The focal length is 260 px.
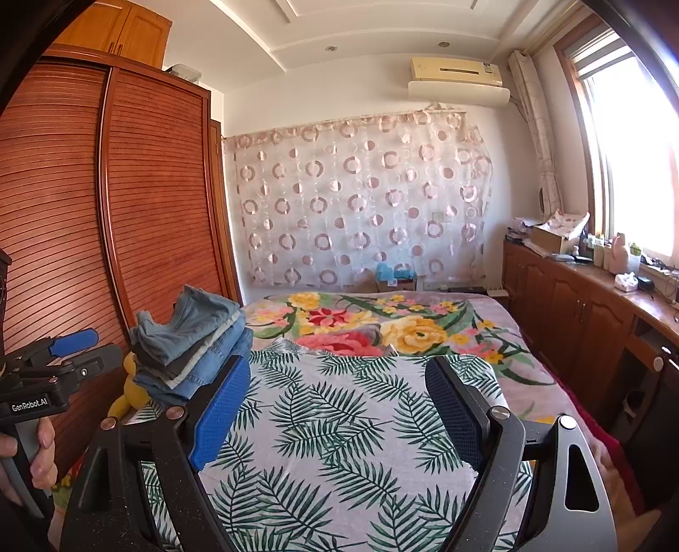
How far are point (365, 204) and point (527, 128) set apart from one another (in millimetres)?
1673

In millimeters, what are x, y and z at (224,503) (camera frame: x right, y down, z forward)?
(-151, 279, 236)

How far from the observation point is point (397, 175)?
1924 mm

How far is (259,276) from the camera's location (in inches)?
95.02

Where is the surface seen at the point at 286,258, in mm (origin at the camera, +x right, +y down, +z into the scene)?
(-472, -281, 2311)

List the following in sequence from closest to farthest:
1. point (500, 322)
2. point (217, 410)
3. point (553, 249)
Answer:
point (217, 410) < point (500, 322) < point (553, 249)

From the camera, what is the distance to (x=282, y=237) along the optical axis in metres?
2.25

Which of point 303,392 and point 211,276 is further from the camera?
point 211,276

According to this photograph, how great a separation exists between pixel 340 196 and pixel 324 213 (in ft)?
0.65

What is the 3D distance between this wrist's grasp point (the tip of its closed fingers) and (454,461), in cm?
29.2

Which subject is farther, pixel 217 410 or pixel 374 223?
pixel 374 223

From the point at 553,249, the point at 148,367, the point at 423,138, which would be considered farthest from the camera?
the point at 423,138

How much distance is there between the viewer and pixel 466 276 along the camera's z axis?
6.699 feet

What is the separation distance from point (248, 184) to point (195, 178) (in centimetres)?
106.7

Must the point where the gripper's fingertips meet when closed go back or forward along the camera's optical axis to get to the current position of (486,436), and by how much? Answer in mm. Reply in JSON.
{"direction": "back", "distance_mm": 62}

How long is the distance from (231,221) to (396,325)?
1.85m

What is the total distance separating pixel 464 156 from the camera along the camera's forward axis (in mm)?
1747

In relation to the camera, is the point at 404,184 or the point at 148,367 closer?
the point at 148,367

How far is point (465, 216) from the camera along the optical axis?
6.222ft

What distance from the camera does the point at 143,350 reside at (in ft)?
1.29

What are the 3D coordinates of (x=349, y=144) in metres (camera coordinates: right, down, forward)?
(0.078, -1.174, 1.900)

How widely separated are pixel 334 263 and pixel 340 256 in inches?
3.37

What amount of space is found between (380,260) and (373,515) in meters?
2.05

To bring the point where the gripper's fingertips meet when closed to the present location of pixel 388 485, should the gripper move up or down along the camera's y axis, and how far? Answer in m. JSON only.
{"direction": "down", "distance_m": 0.212}

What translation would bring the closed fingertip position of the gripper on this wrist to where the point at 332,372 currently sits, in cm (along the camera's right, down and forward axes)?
(-1.6, 12.9, 38.9)

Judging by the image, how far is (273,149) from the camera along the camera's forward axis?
2.00 metres

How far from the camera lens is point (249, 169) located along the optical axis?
2.09 metres
